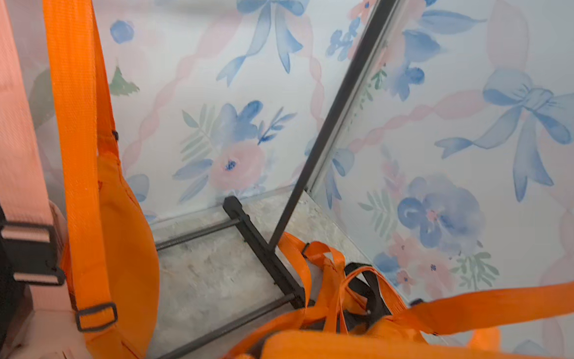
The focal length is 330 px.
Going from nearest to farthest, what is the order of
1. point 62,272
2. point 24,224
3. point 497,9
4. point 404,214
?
point 24,224 < point 62,272 < point 497,9 < point 404,214

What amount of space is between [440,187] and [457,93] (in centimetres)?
15.7

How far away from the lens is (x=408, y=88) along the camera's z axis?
2.293 ft

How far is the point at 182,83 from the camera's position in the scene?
0.510 meters

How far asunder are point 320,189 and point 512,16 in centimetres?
47.6

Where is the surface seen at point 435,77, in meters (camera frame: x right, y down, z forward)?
(0.252, -0.164, 0.661)

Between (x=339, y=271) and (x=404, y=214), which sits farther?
(x=404, y=214)

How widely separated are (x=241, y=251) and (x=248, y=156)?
19.1cm

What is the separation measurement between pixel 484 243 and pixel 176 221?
56.3 cm

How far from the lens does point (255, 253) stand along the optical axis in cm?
64.1

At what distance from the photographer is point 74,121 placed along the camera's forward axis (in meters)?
0.206

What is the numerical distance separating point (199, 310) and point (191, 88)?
0.339 m

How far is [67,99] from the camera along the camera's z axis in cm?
20.0

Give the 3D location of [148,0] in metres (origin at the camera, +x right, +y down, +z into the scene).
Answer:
(-0.177, -0.210, 0.414)

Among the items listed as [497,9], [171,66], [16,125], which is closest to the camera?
[16,125]

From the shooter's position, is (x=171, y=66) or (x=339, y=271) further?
(x=339, y=271)

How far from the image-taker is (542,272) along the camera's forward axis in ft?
1.931

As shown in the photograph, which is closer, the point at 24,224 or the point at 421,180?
the point at 24,224

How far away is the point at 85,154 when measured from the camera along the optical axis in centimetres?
21.5

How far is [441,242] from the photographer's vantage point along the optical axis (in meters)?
0.698

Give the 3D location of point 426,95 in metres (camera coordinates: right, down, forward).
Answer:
(0.245, -0.139, 0.678)

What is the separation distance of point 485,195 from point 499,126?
10.7 cm

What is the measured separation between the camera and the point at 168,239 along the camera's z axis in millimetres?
593
